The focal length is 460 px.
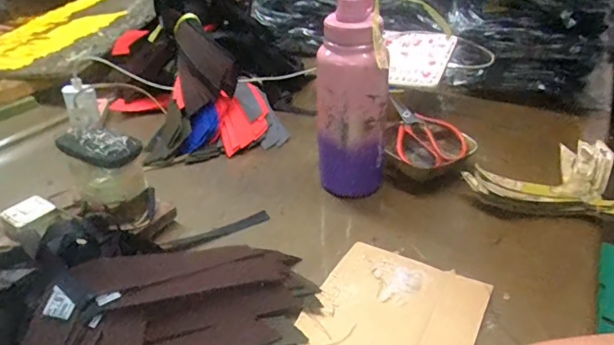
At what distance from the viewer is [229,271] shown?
0.471 meters

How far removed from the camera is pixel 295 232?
58.7 centimetres

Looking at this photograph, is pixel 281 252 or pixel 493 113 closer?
pixel 281 252

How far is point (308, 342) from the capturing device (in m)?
0.435

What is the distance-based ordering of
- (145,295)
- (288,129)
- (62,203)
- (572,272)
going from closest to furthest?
(145,295) → (572,272) → (62,203) → (288,129)

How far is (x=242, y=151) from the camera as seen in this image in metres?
0.753

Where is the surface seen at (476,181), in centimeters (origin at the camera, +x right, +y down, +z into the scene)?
(22.5, 1.2, 60.1)

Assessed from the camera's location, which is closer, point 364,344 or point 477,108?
point 364,344

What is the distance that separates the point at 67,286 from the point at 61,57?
0.718m

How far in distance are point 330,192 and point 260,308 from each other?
0.773 ft

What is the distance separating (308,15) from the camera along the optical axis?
3.718ft

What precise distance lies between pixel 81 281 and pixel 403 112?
1.703 feet

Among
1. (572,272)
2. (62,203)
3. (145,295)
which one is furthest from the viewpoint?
(62,203)

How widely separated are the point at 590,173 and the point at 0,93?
104.4cm

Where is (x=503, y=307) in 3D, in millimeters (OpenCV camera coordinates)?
(201, 138, 464)

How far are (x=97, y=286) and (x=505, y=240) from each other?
0.447 m

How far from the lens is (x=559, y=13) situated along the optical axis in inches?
28.33

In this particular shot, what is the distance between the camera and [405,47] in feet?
2.836

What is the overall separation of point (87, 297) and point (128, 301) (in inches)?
1.33

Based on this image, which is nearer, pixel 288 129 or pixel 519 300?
pixel 519 300

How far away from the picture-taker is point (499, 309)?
461 mm

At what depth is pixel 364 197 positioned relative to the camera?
626 millimetres

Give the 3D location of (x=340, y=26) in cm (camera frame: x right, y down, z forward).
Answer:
(3.9, -17.0, 53.0)
